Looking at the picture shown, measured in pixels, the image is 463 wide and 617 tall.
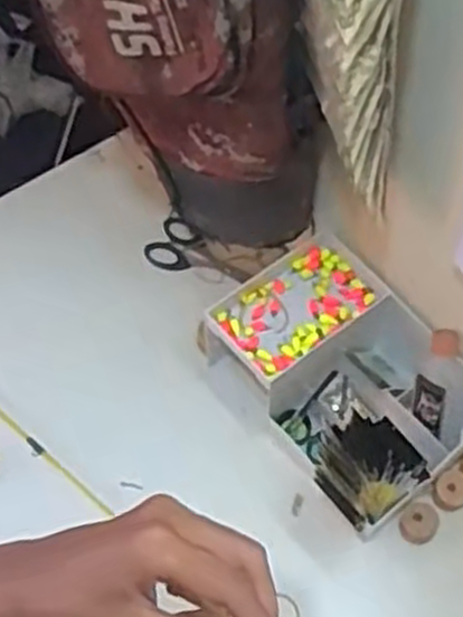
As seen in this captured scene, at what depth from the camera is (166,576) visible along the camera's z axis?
1.307 ft

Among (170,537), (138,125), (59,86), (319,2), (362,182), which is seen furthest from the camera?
(59,86)

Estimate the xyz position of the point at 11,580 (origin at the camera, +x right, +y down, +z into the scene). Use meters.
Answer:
(-0.103, 0.128, 0.412)

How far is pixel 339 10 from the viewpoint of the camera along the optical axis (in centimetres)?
52.6

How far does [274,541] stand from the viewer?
766 millimetres

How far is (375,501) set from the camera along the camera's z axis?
0.713m

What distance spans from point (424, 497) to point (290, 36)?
39.7 centimetres

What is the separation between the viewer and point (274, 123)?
26.49 inches

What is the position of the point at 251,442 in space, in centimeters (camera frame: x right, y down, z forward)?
(1.8, 12.2, 80.2)

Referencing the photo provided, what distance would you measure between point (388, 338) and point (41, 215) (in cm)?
37.5

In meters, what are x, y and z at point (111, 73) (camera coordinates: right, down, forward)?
(-0.083, -0.162, 0.650)

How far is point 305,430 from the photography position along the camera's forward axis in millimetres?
796

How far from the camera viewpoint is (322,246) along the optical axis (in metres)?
0.814

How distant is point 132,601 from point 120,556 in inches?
0.91

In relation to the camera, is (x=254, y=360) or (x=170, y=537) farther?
(x=254, y=360)

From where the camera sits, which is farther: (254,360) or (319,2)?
(254,360)

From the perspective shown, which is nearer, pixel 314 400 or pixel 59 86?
pixel 314 400

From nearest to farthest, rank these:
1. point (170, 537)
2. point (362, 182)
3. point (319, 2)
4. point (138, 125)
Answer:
point (170, 537) < point (319, 2) < point (362, 182) < point (138, 125)

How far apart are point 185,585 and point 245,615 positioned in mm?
33

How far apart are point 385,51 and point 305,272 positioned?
0.941ft

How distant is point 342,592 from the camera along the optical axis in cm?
73.6

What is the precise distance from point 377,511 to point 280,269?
9.10 inches

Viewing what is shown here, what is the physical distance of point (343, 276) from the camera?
2.628 feet
